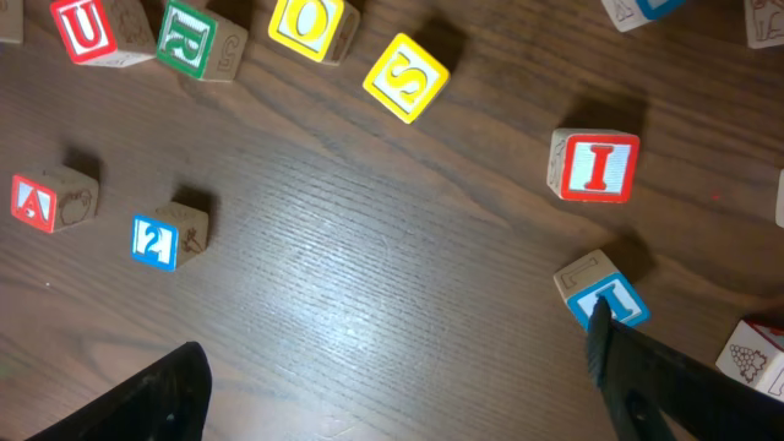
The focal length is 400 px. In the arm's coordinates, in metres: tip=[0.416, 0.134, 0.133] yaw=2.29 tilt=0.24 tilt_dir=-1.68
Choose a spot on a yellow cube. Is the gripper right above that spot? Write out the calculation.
Yellow cube: at (314, 25)
Where the gripper would land: (429, 219)
Offset right in the picture ≈ -0.051 m
Offset up in the picture ≈ 0.098 m
Picture right, in the arm's axes = (cos(yaw), sin(yaw)) = (cos(2.29), sin(2.29)) = (-0.659, 0.752)
Picture up, in the arm's axes = (-sin(yaw), cos(yaw)) = (-0.752, -0.659)
Move = offset right × picture right + offset up × picture up = -0.051 × (-0.659, 0.752) + 0.098 × (-0.752, -0.659) = (-0.040, -0.103) m
New position = tip + move = (0.416, 0.134) + (-0.040, -0.103) = (0.376, 0.031) m
Length of the move = √((-0.040)² + (-0.103)²) = 0.110 m
Lined up (within 0.02 m)? 0.110 ≥ 0.02, so no
